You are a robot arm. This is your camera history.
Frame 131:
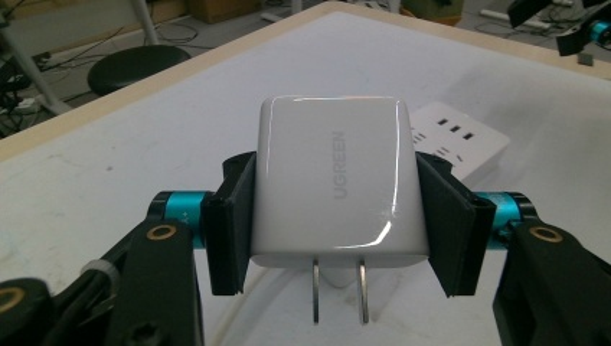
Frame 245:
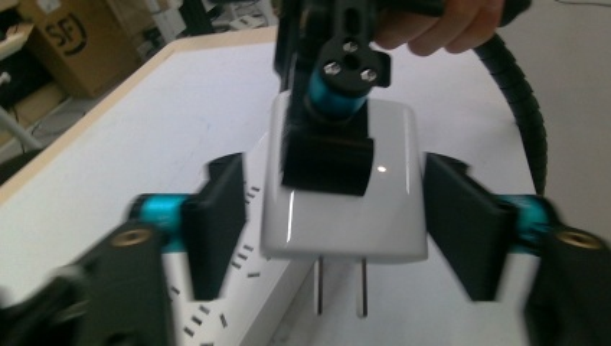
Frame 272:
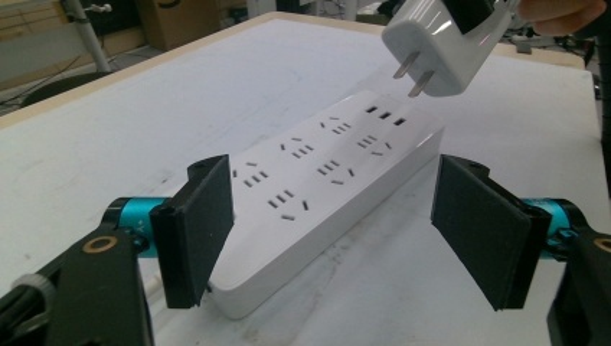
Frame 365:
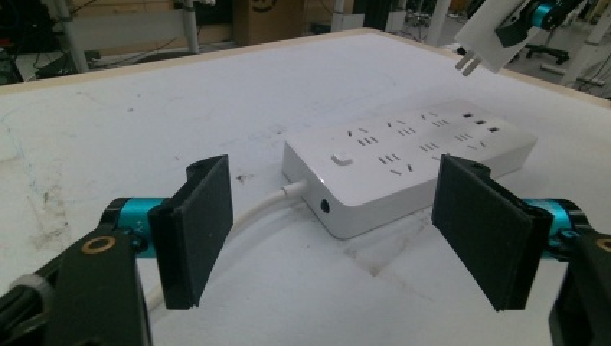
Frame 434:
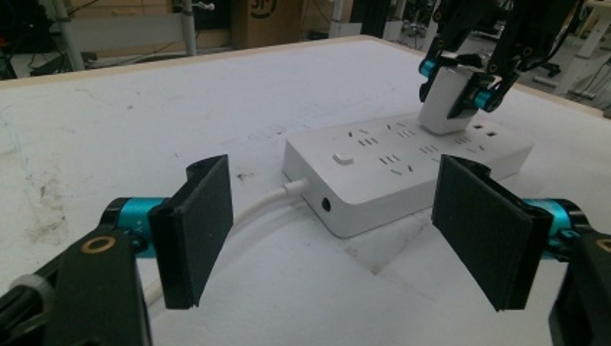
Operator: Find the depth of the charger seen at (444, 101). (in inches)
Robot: 9.9 inches
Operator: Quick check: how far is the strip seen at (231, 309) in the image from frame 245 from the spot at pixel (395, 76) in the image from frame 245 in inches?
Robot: 12.1 inches
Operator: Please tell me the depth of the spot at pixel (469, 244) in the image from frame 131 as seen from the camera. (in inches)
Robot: 2.9 inches
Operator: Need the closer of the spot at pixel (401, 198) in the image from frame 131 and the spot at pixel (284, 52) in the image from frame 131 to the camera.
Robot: The spot at pixel (401, 198) in the image from frame 131
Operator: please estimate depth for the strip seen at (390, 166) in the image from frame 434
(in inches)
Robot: 8.5 inches
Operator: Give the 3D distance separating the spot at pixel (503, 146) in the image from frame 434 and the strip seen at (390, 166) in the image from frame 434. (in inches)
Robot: 4.8 inches
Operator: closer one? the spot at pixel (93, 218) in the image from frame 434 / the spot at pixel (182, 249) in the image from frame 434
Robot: The spot at pixel (182, 249) in the image from frame 434
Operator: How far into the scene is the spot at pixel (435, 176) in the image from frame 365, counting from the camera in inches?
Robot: 8.3 inches
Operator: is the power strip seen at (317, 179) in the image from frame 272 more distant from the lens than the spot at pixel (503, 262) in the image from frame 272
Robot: Yes
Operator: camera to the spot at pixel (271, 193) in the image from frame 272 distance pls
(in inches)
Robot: 7.5 inches
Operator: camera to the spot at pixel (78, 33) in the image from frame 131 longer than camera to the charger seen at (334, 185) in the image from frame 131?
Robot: Yes
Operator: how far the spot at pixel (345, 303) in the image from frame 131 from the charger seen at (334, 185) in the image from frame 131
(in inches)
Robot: 5.5 inches
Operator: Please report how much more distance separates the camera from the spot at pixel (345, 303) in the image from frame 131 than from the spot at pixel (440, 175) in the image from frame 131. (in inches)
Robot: 4.6 inches
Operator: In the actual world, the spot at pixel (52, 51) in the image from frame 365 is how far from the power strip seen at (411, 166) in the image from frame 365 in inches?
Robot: 109.6 inches
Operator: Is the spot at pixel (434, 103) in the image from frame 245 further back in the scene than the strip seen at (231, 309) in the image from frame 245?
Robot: Yes
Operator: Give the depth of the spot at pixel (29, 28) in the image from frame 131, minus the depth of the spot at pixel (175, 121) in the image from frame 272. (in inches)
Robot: 38.8 inches
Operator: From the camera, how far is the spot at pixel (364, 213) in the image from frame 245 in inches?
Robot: 3.6 inches
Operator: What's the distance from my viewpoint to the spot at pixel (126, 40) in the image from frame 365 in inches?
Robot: 62.7 inches
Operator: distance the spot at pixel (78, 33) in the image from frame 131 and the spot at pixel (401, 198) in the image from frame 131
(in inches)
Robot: 74.6 inches
